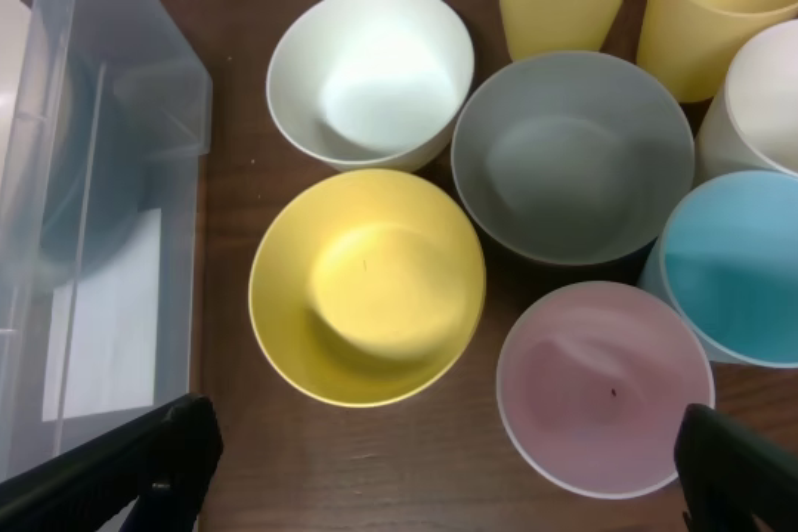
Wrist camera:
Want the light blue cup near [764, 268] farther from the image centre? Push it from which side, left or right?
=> left
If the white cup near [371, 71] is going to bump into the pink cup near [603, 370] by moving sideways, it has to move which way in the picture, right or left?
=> right
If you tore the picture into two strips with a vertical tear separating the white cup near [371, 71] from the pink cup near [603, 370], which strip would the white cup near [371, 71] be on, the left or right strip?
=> left
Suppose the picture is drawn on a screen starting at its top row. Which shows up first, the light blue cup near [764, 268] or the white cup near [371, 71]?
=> the white cup
